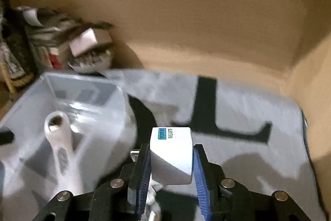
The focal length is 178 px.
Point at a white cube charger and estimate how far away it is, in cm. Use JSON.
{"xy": [172, 158], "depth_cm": 11.4}
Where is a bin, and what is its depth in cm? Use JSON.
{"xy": [31, 112], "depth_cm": 22.8}
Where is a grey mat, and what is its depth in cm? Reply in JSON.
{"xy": [247, 117], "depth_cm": 29.2}
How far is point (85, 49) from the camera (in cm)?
33.9
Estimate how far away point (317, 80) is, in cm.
23.0
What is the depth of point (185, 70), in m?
0.413
